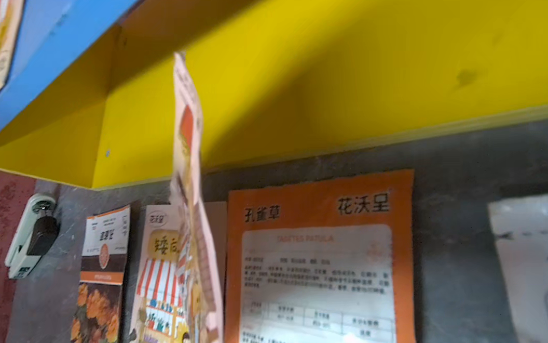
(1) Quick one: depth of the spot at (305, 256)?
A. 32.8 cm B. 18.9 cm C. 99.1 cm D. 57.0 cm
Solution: B. 18.9 cm
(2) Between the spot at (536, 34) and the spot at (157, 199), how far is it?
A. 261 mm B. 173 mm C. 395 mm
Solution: A. 261 mm
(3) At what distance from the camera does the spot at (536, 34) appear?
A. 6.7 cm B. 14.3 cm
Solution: B. 14.3 cm
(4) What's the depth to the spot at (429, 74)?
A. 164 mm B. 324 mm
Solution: A. 164 mm
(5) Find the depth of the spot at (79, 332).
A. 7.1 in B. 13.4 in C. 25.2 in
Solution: B. 13.4 in
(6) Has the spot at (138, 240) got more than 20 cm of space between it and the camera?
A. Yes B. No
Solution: A. Yes
